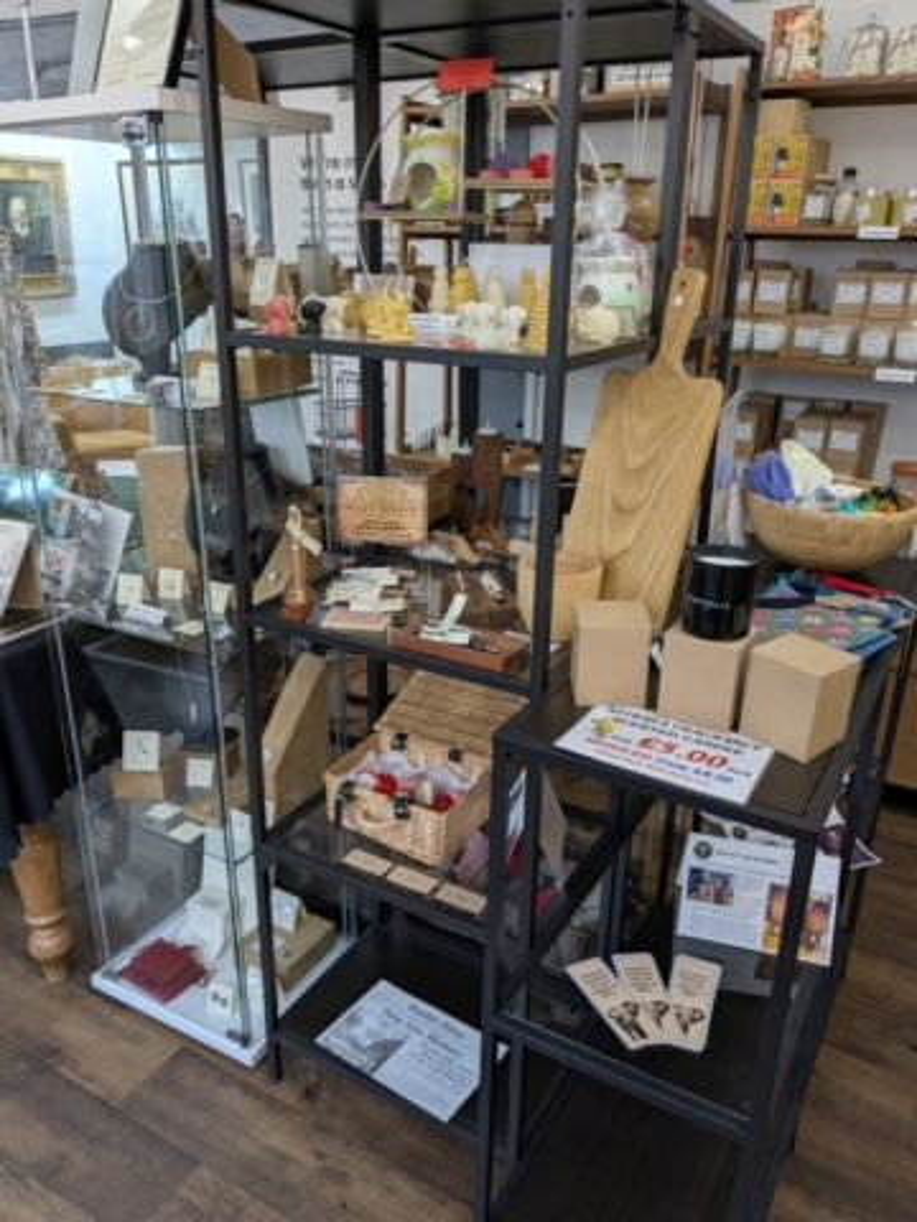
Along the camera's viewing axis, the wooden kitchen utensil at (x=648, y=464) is 167 cm out.
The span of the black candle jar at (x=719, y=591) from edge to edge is 7 cm.
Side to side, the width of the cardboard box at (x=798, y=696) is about 11 cm.
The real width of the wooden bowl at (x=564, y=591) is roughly 11 cm.
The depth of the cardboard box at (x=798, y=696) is 140 cm.
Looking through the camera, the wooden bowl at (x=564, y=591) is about 161 cm away.
